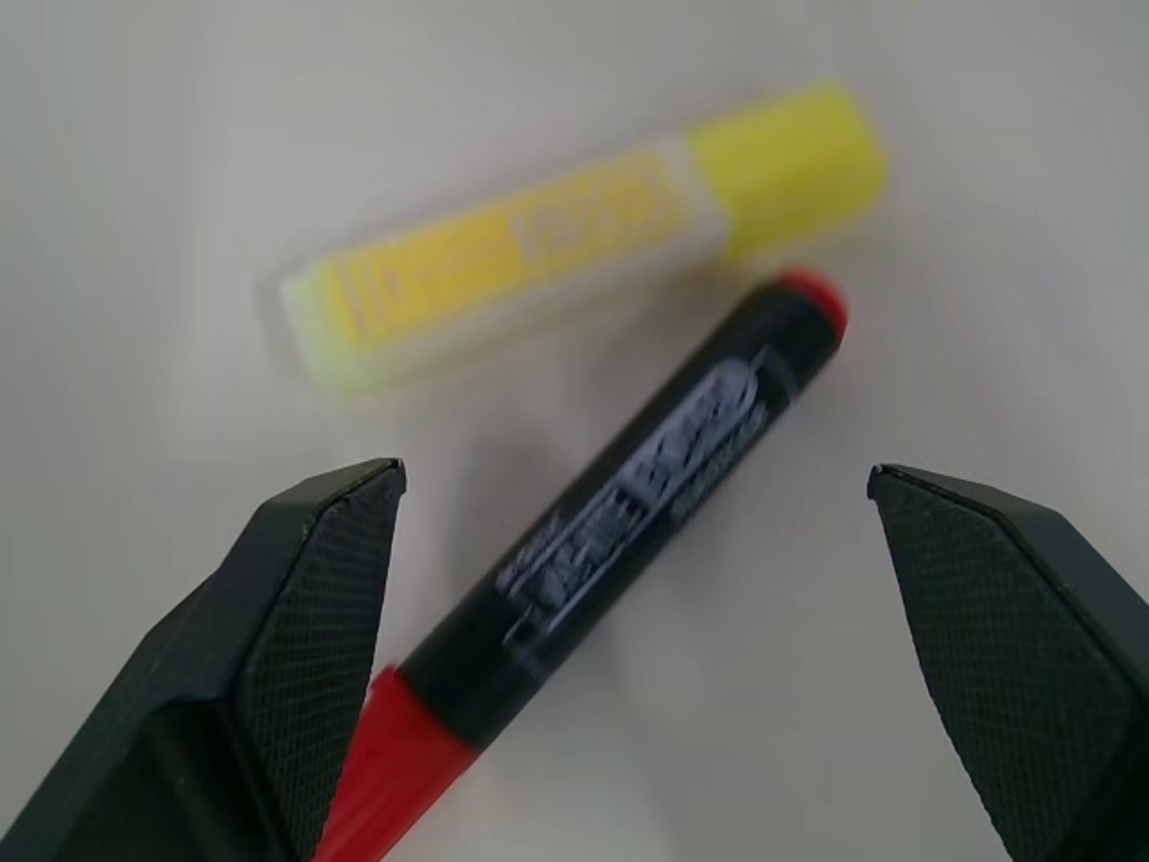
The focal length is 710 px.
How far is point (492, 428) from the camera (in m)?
0.126
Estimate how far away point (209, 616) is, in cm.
6.1
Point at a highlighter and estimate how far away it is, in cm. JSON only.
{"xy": [381, 313], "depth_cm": 12.0}
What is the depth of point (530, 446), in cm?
12.6
